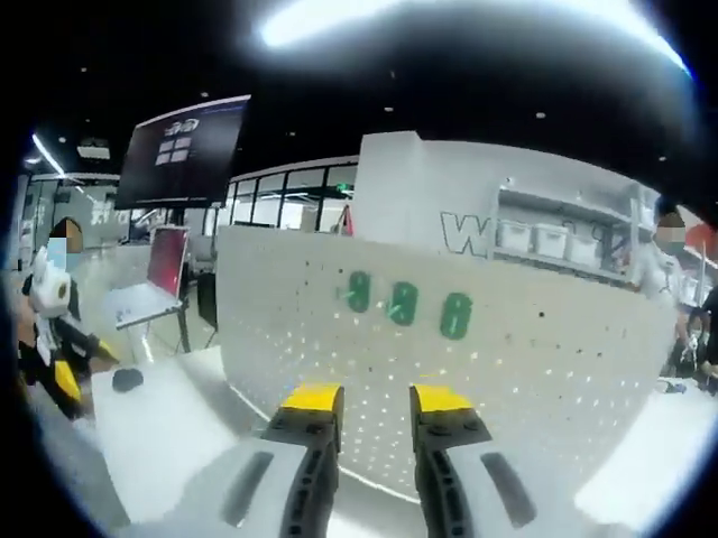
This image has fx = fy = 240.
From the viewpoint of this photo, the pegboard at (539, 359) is 171 millimeters away.
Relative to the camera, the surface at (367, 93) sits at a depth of 1984 millimeters.
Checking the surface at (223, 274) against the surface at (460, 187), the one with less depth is the surface at (223, 274).
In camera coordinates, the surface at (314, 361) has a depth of 291 millimeters.
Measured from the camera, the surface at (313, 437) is 61 millimeters away.
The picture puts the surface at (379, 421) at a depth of 253 millimeters.
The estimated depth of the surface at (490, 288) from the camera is 191 millimeters.
